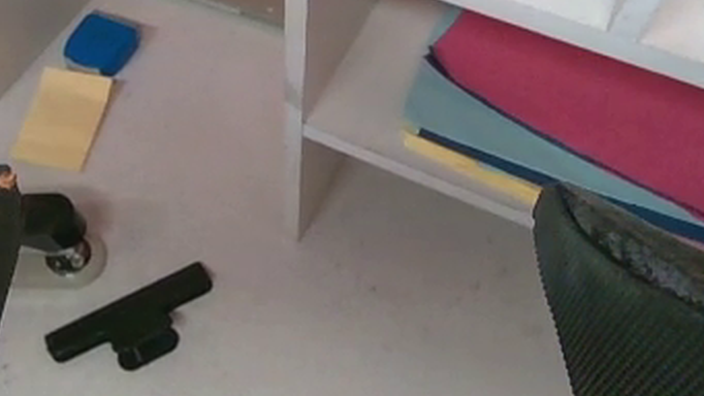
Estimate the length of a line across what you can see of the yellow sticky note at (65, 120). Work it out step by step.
Physical size ~ 5.0 cm
Endpoints: (32, 107), (96, 132)
Apparent size = sqrt((96 - 32)**2 + (132 - 107)**2) = 69 px
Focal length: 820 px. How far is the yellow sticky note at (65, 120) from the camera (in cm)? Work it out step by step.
Distance = focal length * physical size / apparent size = 820 * 5.0 / 69 = 59.4 cm
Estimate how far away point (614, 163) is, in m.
0.392
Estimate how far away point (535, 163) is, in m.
0.394
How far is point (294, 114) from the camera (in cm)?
41.6
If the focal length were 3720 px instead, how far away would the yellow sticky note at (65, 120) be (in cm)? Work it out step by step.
Distance = focal length * physical size / apparent size = 3720 * 5.0 / 69 = 269.6 cm
